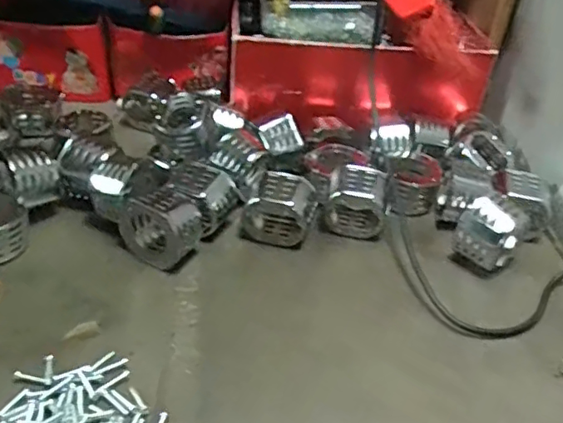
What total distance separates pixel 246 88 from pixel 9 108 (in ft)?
0.841

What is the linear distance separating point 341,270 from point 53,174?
250 millimetres

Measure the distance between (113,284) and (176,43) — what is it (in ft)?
1.071

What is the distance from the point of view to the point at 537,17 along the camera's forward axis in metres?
0.572

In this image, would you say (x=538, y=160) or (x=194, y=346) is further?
(x=538, y=160)

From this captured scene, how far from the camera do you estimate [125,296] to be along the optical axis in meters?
0.420

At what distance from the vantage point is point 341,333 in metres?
0.422

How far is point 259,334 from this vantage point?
416 mm

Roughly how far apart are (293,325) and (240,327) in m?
0.039

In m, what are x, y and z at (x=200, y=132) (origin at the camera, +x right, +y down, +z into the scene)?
(-0.071, -0.069, 0.510)

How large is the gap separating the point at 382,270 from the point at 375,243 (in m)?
0.032

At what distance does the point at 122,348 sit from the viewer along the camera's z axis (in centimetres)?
38.2

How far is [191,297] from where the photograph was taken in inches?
16.95

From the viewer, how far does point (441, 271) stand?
18.79 inches

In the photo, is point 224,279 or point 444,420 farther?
point 224,279

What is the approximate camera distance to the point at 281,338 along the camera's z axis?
1.359ft

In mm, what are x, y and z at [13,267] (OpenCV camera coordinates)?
(-194, 41, 421)

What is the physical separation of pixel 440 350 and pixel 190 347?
0.174m

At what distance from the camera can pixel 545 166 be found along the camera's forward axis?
54.3cm

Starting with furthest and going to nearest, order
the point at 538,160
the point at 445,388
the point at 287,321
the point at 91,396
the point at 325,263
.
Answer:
the point at 538,160 > the point at 325,263 > the point at 287,321 > the point at 445,388 > the point at 91,396

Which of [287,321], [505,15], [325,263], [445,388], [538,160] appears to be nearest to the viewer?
[445,388]

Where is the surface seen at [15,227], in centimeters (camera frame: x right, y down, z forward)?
(-19.9, 1.2, 43.6)

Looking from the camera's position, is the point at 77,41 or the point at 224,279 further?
the point at 77,41
